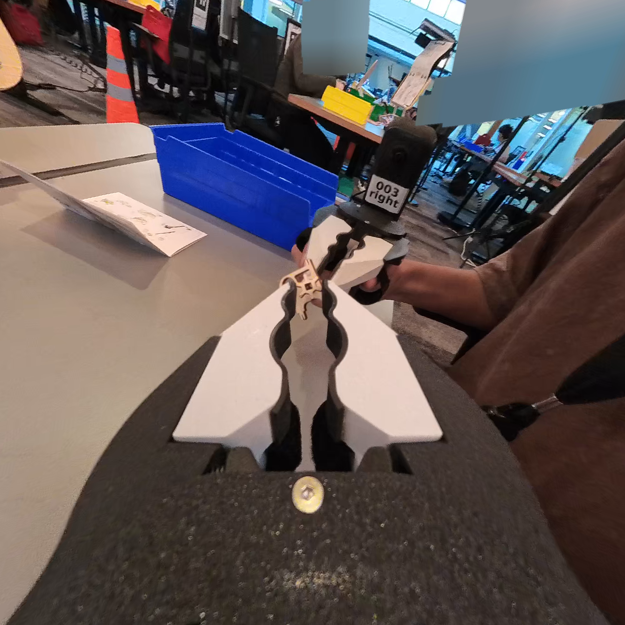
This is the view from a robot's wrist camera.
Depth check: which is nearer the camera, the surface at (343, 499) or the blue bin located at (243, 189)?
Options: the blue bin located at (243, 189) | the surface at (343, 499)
the surface at (343, 499)
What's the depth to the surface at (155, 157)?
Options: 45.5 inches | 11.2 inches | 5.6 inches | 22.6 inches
22.6 inches
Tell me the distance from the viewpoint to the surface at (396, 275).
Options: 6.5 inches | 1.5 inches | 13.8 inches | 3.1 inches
13.8 inches
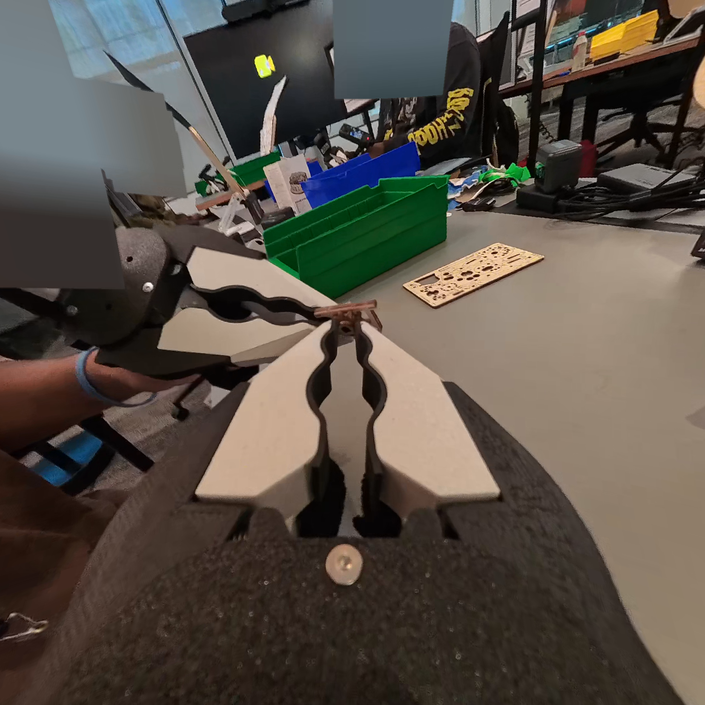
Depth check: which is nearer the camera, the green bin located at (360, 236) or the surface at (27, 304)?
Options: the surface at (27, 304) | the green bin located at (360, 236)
the surface at (27, 304)
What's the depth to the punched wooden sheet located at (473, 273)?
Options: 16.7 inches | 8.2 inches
16.7 inches
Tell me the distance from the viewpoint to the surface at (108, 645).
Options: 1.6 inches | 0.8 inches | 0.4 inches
1.6 inches
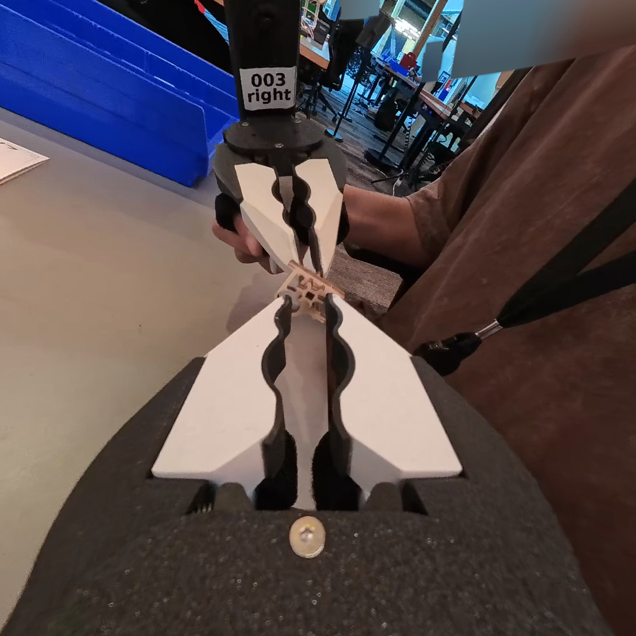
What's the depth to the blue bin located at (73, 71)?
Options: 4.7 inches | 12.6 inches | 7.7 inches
12.6 inches
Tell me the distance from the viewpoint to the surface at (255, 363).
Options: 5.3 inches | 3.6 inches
3.6 inches
